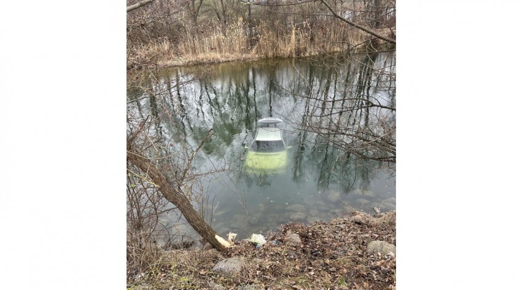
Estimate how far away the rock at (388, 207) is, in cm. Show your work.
Edges: (379, 206), (395, 206)
Real size ~ 19.5 cm
Apparent size = 395 - 379 = 16 px
Focal length ~ 320 px
Depth = focal length * real size / apparent size = 320 * 19.5 / 16 = 390.0 cm
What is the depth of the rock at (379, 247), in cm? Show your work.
Edges: (366, 246), (395, 248)
Real size ~ 23.5 cm
Apparent size = sqrt((395 - 366)**2 + (248 - 246)**2) = 29 px
Depth = focal length * real size / apparent size = 320 * 23.5 / 29 = 259.3 cm
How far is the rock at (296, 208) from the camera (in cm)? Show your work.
Edges: (285, 208), (305, 208)
Real size ~ 25.0 cm
Apparent size = 305 - 285 = 20 px
Depth = focal length * real size / apparent size = 320 * 25.0 / 20 = 400.0 cm
